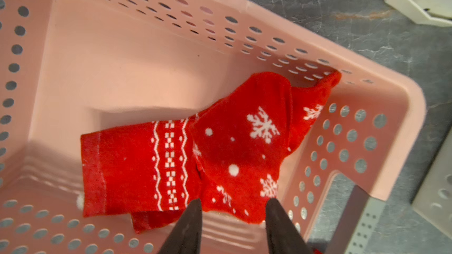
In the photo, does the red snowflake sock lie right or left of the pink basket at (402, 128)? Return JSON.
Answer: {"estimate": "left"}
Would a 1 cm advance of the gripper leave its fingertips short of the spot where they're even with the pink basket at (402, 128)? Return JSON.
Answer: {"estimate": true}
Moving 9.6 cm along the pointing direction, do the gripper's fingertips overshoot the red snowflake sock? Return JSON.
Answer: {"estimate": true}
